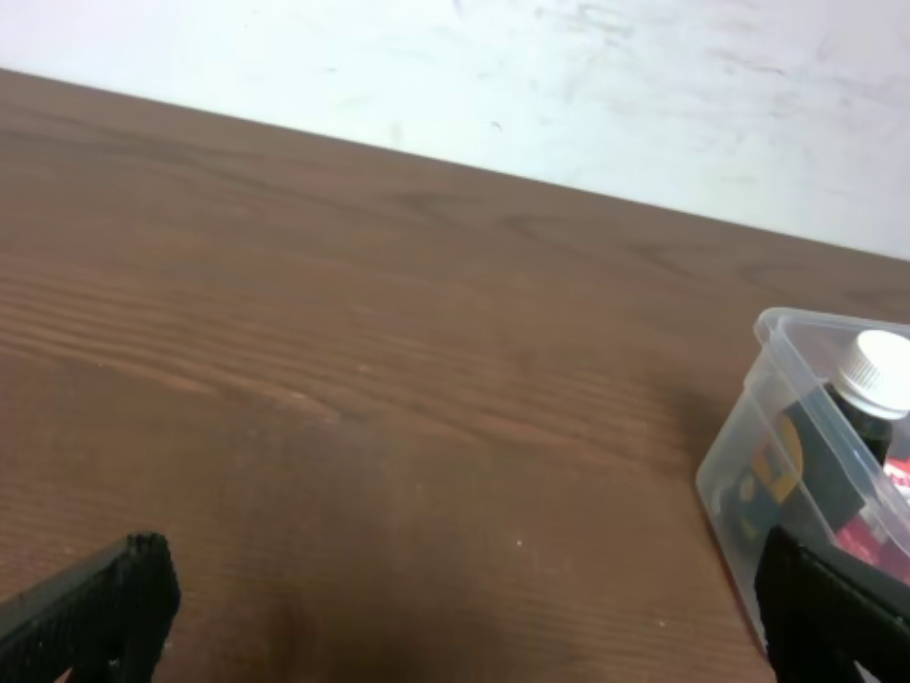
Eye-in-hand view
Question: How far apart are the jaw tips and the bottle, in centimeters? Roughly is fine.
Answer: about 21 centimeters

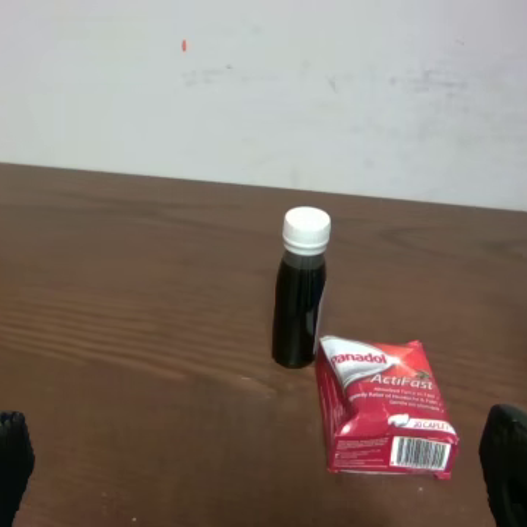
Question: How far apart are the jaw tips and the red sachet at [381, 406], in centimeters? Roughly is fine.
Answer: about 19 centimeters

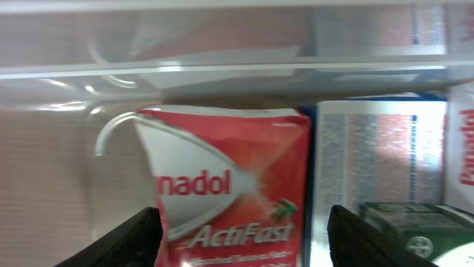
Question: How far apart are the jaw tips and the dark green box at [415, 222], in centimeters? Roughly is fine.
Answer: about 6 centimeters

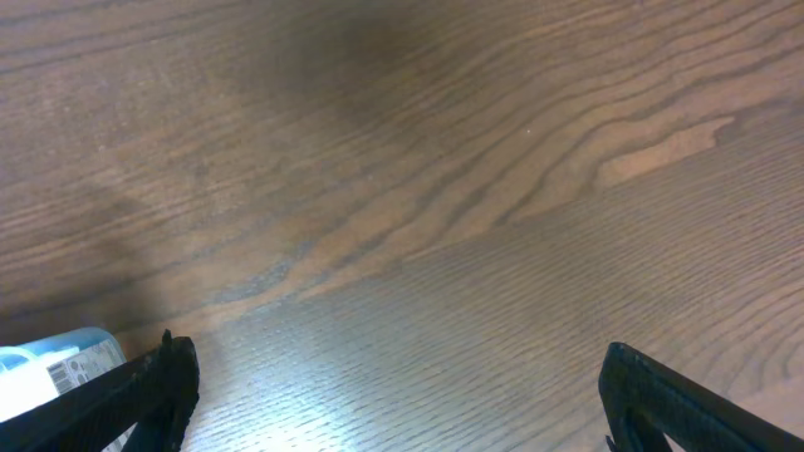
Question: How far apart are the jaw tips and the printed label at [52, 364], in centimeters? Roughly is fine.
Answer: about 21 centimeters

